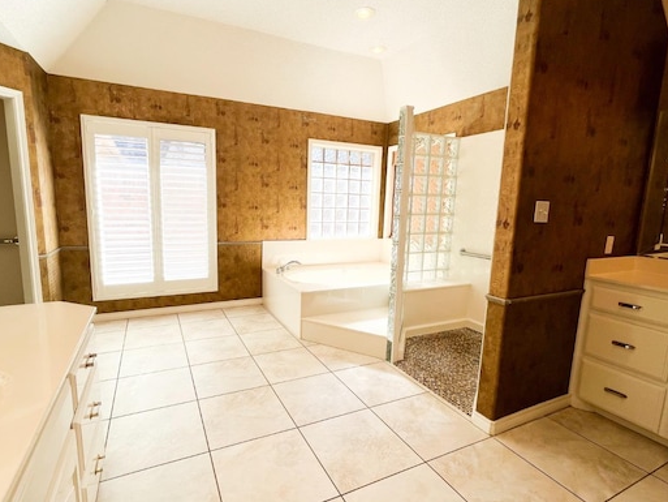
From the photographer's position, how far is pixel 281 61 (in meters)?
3.45

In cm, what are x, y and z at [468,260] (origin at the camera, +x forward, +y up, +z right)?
(358, -10, 138)

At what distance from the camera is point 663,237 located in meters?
2.37

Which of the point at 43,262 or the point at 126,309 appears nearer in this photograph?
the point at 43,262

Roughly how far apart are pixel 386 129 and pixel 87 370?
4.33 metres

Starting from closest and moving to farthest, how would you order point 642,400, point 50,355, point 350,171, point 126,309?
point 50,355, point 642,400, point 126,309, point 350,171

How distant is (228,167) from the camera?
363 cm

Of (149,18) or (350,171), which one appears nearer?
(149,18)

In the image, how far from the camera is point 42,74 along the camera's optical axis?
2.70 meters

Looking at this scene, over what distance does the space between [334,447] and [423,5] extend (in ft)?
11.1

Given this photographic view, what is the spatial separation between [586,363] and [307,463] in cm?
188

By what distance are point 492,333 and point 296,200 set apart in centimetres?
280

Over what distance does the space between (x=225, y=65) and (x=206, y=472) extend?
3489mm

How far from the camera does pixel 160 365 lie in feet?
8.18

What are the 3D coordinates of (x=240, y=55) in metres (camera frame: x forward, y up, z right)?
(3.24, 1.99, -0.98)

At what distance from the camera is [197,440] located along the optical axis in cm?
176

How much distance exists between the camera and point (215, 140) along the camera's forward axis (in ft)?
11.5

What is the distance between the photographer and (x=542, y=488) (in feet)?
5.38

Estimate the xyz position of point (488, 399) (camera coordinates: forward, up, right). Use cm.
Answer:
(200, -87, 89)

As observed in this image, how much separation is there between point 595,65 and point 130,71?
3.67 meters

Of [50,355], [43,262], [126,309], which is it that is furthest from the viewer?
[126,309]

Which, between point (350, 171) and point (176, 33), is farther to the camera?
point (350, 171)

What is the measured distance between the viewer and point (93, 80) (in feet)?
9.64
